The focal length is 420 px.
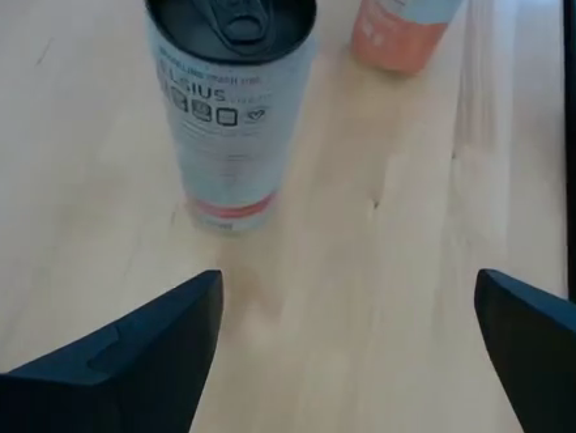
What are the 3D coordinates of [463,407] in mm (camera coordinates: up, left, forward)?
(-113, -104, 246)

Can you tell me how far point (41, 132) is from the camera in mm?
276

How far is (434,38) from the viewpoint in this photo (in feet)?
0.96

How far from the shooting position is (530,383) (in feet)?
0.27

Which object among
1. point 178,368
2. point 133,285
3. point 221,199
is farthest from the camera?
point 133,285

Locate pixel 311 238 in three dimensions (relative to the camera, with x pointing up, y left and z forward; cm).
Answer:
(-1.4, -1.5, 27.2)

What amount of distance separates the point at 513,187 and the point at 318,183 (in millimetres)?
148

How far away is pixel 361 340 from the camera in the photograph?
0.25 meters

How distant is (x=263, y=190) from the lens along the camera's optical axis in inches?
8.47

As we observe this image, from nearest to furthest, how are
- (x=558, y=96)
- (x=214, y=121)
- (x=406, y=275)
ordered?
(x=214, y=121) → (x=406, y=275) → (x=558, y=96)

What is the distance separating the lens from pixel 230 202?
21.7 centimetres

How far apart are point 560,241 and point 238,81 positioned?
271 mm

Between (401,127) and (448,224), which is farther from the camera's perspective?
(401,127)

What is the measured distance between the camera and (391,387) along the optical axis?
245mm

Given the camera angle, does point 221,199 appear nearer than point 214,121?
No

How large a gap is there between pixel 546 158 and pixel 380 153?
5.34 inches

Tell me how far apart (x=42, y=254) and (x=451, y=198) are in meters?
0.26

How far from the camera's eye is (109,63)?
30.1cm

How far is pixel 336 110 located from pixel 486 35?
0.17 metres

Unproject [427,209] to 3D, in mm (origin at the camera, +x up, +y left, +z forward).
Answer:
(4, -97, 289)

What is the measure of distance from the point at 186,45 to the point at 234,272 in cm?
15.5

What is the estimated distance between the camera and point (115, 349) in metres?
0.07

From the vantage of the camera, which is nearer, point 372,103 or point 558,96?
point 372,103
